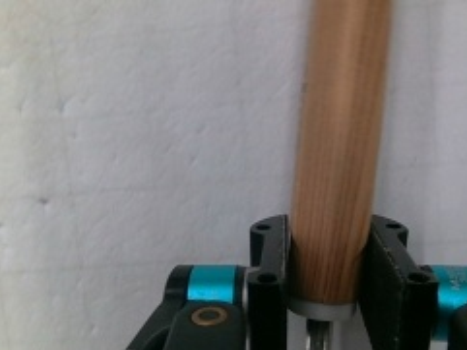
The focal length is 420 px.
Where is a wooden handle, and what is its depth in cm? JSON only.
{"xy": [343, 91], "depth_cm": 8.0}
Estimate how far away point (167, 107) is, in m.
0.105
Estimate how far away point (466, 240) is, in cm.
10.6
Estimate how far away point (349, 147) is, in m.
0.080
